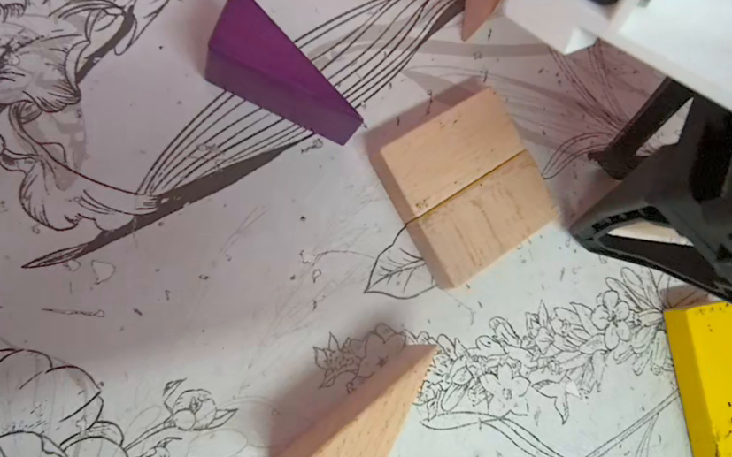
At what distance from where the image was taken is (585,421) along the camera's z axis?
0.251 m

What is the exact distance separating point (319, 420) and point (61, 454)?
84 mm

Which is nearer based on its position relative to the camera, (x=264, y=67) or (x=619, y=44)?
(x=619, y=44)

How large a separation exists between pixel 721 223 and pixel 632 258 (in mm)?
85

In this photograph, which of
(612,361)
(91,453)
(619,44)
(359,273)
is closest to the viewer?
(619,44)

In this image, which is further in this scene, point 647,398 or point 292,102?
point 647,398

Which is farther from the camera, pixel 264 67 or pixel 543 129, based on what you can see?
pixel 543 129

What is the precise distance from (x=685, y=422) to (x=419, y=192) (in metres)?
0.159

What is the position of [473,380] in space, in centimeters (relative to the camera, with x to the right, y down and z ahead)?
(4.4, 5.7, 24.0)

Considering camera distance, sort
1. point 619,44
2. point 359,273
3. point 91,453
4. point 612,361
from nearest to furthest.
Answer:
point 619,44 < point 91,453 < point 359,273 < point 612,361

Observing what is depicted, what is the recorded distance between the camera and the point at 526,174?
247mm

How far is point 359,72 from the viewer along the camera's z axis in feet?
0.818

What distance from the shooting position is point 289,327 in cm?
22.3

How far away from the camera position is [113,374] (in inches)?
8.05

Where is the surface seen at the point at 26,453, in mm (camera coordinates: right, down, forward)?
(-107, 67, 193)

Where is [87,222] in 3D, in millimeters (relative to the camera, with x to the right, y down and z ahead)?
(-96, -2, 210)

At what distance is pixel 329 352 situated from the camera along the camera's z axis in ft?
0.740

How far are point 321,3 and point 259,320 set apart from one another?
12.5cm

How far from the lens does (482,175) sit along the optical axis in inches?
9.50

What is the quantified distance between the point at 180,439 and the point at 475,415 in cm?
11.1

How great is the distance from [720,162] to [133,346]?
20.0 centimetres

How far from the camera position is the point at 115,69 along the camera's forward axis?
0.726 feet

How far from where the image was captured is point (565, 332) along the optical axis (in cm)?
25.5
